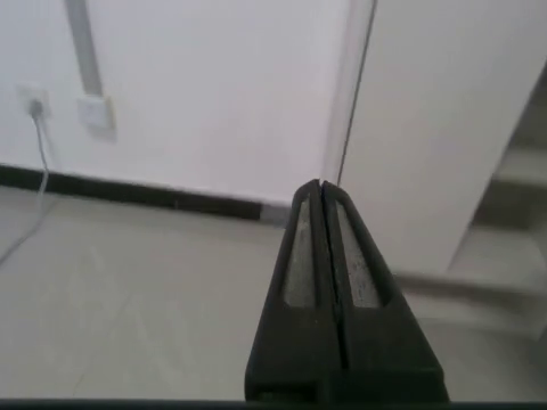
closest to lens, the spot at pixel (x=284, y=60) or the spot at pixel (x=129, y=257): spot at pixel (x=284, y=60)
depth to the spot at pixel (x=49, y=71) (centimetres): 64.0
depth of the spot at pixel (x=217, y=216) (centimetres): 76.2
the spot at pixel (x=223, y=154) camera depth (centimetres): 68.5
